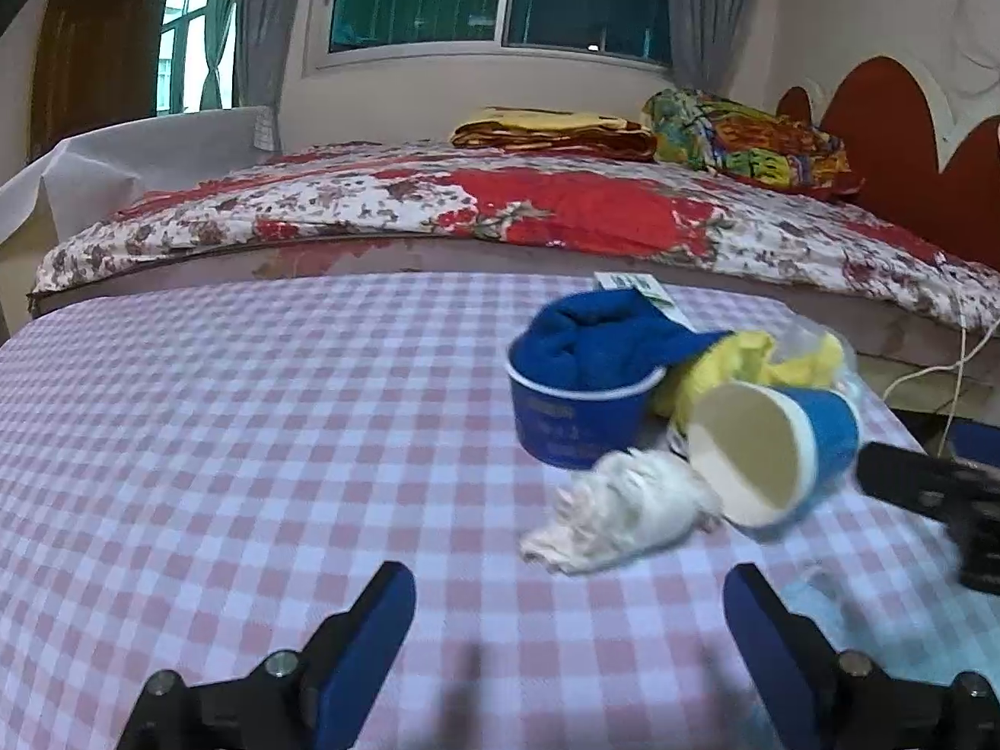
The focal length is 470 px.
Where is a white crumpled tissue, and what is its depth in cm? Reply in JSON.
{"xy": [625, 509], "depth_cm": 17.9}
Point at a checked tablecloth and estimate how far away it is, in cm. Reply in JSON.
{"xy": [199, 459], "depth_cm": 21.7}
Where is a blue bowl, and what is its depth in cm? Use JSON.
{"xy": [579, 413], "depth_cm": 21.9}
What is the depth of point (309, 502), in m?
0.21
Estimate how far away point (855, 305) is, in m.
0.55
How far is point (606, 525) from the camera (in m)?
0.18
